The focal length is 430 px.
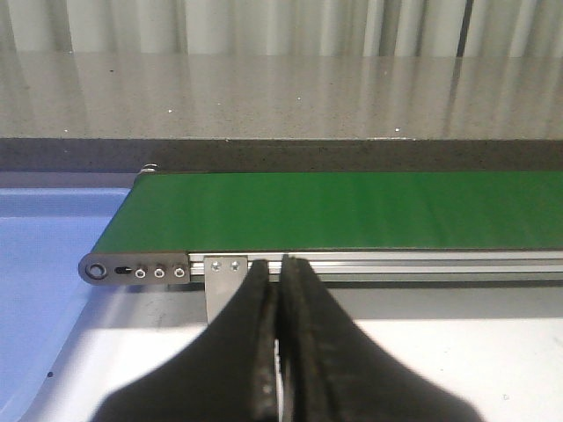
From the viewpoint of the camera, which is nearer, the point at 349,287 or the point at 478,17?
the point at 349,287

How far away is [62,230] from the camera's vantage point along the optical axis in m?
0.484

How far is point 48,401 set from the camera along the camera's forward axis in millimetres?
290

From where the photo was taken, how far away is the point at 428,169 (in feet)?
1.692

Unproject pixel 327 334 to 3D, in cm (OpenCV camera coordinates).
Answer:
(0.8, 2.5, 7.6)

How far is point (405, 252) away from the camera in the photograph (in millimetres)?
338

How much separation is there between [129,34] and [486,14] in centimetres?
86.9

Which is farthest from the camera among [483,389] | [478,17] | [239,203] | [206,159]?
[478,17]

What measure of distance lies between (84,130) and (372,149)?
33.8 centimetres

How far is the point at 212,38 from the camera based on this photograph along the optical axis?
1.050 m

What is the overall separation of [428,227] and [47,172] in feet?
1.391

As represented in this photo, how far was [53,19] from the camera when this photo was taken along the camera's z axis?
3.382ft

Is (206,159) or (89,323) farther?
(206,159)

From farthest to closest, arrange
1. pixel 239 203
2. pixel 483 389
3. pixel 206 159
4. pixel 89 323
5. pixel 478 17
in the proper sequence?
pixel 478 17 > pixel 206 159 > pixel 239 203 > pixel 89 323 > pixel 483 389

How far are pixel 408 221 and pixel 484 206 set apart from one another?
8.3cm

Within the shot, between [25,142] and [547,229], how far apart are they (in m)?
0.533

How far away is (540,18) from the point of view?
107.2cm

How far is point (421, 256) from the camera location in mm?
338

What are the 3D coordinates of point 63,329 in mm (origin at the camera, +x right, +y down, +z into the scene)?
(-157, 99, 313)

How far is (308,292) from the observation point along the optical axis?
9.3 centimetres

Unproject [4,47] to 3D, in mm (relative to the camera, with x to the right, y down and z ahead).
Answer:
(-681, -353, 1065)

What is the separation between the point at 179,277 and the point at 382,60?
0.864m

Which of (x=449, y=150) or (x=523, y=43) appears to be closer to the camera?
(x=449, y=150)
